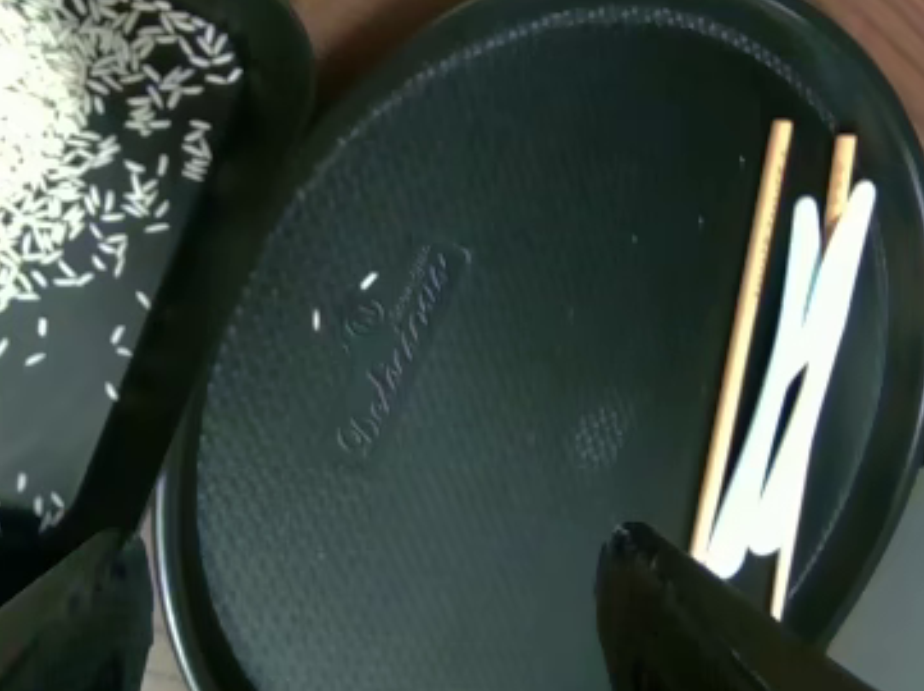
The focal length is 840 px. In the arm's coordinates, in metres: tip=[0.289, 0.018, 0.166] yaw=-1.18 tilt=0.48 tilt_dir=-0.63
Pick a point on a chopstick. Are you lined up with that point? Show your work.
Chopstick: at (771, 180)
Spot straight below the gripper: (139, 274)
Offset right in the image ≈ 0.252 m
Offset up in the image ≈ 0.022 m
Image right, in the arm's axes = (cos(yaw), sin(yaw)) = (cos(-1.18), sin(-1.18)) = (0.381, -0.925)
Image up, in the arm's axes = (-sin(yaw), cos(yaw)) = (0.925, 0.381)
Move = offset right × image right + offset up × image up = 0.252 × (0.381, -0.925) + 0.022 × (0.925, 0.381) = (0.116, -0.225) m
Target = tip + move = (0.289, 0.018) + (0.116, -0.225) = (0.405, -0.207) m
Distance to move = √(0.116² + (-0.225)²) = 0.253 m
Lined up (within 0.02 m)? 0.253 ≥ 0.02, so no
